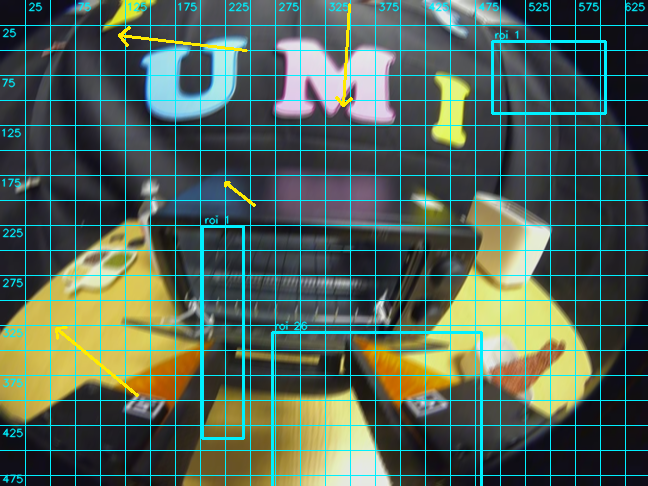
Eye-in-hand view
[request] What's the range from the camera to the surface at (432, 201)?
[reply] 303 mm
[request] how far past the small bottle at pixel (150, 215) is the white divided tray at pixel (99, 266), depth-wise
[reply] 152 mm
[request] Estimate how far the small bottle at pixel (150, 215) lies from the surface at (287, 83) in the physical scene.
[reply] 620 mm
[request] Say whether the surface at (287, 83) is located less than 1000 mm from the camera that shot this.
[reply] yep
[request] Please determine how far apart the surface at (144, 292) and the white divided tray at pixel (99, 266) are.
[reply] 154 mm
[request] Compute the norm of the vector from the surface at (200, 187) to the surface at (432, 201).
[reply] 294 mm
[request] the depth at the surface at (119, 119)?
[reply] 472 mm
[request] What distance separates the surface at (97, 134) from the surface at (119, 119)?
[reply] 101 mm
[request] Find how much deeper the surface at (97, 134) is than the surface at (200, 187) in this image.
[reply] 186 mm
